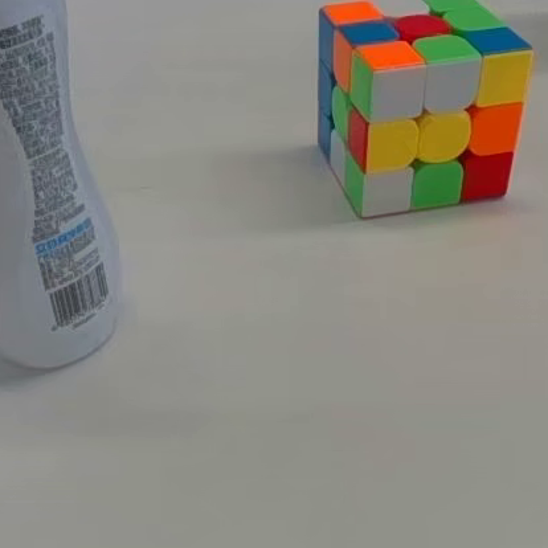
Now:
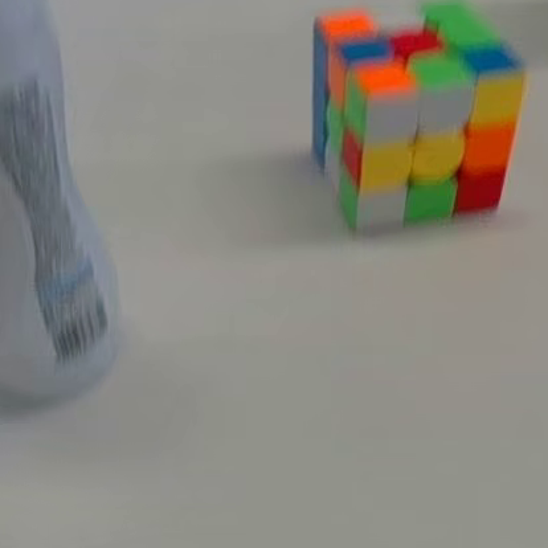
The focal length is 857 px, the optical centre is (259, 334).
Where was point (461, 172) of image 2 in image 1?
[467, 156]
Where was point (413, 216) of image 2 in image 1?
[419, 200]
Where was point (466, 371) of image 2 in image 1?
[475, 344]
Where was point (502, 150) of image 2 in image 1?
[509, 133]
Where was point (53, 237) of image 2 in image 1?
[54, 189]
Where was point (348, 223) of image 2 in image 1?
[353, 207]
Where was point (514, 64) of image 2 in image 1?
[519, 46]
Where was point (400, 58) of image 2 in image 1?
[405, 39]
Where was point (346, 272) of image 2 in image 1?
[351, 253]
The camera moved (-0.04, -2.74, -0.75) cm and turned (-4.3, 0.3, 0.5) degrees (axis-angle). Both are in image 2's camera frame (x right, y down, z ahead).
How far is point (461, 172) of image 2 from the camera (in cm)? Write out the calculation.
Same point in image 1: (467, 156)
Lens distortion: small
With the camera's turn undone = (467, 156) rotated by (4.3, -0.3, -0.5) degrees = (464, 86)
Shift in y = 86 − 172 = -86 px
Pixels from centre = 86 − 334 = -248 px
Depth = (focal length × move down − pixels from centre × move ahead) ÷ shift = (857 × (-2.74) − (-248) × (-0.75)) ÷ (-86) = (-2348.18 − 186) ÷ (-86) = -2534.18 ÷ (-86) = 29.5 cm
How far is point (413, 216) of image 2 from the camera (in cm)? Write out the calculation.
Same point in image 1: (419, 200)
Lens distortion: small
With the camera's turn undone = (419, 200) rotated by (4.3, -0.3, -0.5) degrees = (415, 132)
Shift in y = 132 − 216 = -84 px
Pixels from centre = 132 − 334 = -202 px
Depth = (focal length × move down − pixels from centre × move ahead) ÷ shift = (857 × (-2.74) − (-202) × (-0.75)) ÷ (-84) = (-2348.18 − 151.5) ÷ (-84) = -2499.68 ÷ (-84) = 29.8 cm
